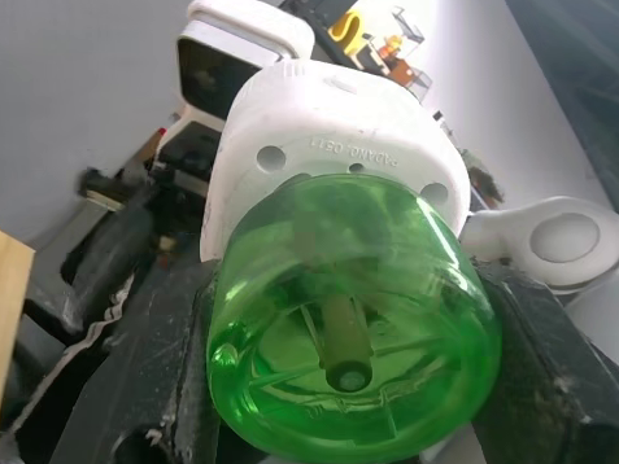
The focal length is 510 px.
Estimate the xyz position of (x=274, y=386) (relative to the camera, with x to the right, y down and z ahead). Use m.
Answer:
(-0.005, 0.023, 0.075)

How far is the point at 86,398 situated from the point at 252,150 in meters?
0.059

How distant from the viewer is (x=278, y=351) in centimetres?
7.3

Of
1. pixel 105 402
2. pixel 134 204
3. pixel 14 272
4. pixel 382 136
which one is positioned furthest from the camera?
pixel 14 272

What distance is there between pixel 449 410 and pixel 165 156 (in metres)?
0.172

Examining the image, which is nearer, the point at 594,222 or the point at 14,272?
the point at 594,222

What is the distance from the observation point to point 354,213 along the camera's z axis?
0.078 meters

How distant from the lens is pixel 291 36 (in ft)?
0.596

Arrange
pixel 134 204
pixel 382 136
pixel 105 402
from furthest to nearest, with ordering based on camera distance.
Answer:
pixel 134 204, pixel 382 136, pixel 105 402

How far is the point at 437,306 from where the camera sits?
0.227 ft

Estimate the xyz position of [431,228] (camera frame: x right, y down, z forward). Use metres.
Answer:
(0.019, -0.001, 0.080)

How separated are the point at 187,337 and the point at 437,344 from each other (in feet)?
0.113

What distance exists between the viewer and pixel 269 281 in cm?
6.8

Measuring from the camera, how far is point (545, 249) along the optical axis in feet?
0.947

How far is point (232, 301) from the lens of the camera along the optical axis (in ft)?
0.228

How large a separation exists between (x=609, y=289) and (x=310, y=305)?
0.239 m

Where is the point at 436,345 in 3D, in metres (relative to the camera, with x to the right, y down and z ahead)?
(0.018, 0.016, 0.072)

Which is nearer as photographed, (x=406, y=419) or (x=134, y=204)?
(x=406, y=419)

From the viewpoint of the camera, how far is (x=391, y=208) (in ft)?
0.270

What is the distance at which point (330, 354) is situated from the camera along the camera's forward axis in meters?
0.071

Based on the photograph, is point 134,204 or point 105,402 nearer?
point 105,402

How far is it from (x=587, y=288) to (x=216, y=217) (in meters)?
0.227
